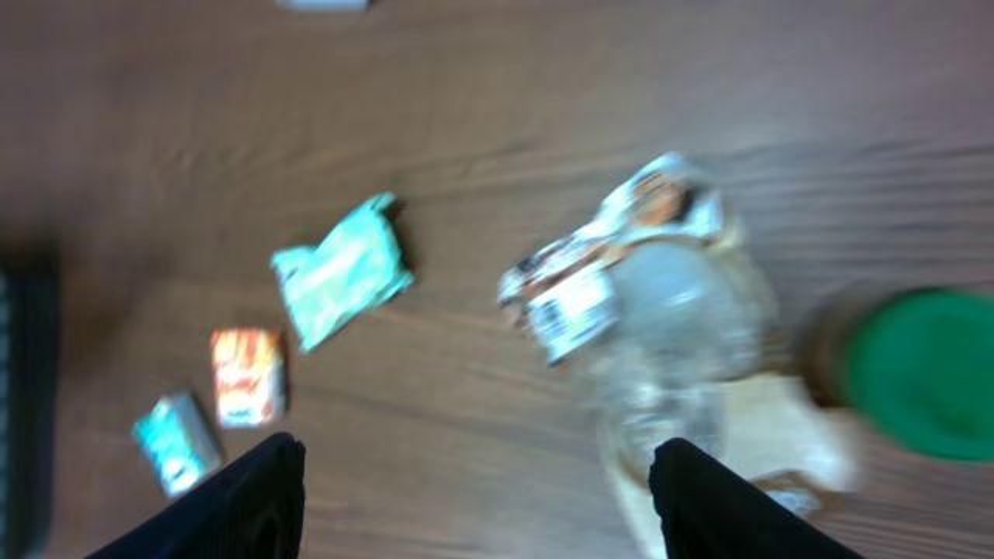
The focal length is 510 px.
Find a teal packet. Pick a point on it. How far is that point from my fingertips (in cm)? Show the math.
Where the fingertips would meet: at (491, 462), depth ~ 9.5 cm
Teal packet: at (344, 277), depth ~ 35.2 cm
Forward = object depth - fingertip depth = 35.2 - 9.5 = 25.7 cm
Right of the fingertips ~ -10.4 cm
Down from the fingertips ~ -3.5 cm
Straight-line distance = sqrt(forward**2 + right**2 + down**2) = sqrt(25.7**2 + (-10.4)**2 + (-3.5)**2) = 27.9 cm
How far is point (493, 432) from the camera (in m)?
0.352
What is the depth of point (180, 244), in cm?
46.0
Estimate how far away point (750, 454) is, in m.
0.275
